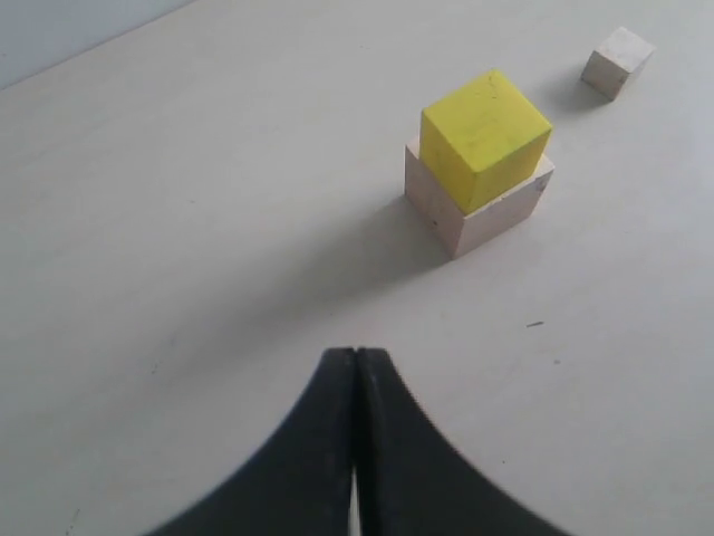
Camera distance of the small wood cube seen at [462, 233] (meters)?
0.419 meters.
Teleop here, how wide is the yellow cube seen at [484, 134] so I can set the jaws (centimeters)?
8.1 centimeters.
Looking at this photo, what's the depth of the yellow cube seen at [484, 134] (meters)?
0.351 meters.
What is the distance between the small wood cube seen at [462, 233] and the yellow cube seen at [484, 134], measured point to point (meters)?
0.092 meters.
